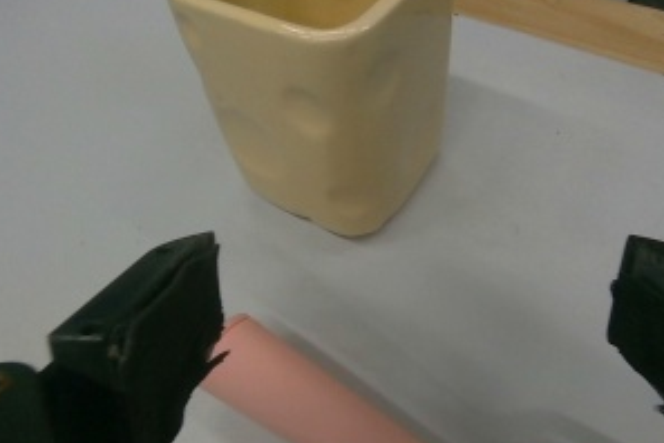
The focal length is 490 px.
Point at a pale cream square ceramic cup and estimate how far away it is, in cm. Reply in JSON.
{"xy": [316, 39], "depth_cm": 13.9}
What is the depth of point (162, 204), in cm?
25.1
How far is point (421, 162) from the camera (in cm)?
22.6
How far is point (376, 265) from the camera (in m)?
0.222
